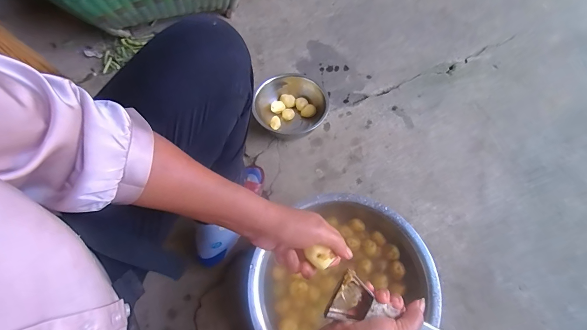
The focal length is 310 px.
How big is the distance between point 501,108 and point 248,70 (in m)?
0.787

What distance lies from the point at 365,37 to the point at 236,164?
0.716 metres

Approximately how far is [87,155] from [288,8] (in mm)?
895

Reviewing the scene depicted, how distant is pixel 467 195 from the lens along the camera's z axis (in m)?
0.744

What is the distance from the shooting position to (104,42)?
0.956 metres

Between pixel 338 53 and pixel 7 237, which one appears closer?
pixel 7 237

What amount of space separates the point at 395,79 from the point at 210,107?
683 millimetres

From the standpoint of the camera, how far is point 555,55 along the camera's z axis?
92.3 cm

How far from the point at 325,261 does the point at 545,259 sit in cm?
61.6

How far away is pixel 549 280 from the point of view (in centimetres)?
66.4

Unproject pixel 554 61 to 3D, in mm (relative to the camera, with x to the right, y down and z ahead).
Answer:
(780, -309, 915)

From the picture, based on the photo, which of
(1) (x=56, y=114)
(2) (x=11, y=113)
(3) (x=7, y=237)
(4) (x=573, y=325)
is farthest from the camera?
(4) (x=573, y=325)

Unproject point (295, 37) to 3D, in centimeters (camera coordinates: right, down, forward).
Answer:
(0.7, -39.7, 95.1)

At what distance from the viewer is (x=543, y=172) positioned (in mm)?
772

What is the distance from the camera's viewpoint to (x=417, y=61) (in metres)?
0.916

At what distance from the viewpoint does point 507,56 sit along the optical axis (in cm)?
92.7

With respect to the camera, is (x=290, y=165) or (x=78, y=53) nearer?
(x=290, y=165)

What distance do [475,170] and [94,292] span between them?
81.9 cm

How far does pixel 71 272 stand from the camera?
0.225 metres

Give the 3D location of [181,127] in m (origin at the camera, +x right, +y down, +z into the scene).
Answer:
(-0.129, -0.044, 0.350)

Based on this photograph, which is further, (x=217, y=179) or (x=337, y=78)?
(x=337, y=78)

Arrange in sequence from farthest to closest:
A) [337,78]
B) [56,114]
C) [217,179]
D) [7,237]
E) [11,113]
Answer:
[337,78], [217,179], [56,114], [11,113], [7,237]

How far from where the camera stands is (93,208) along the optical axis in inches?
11.86
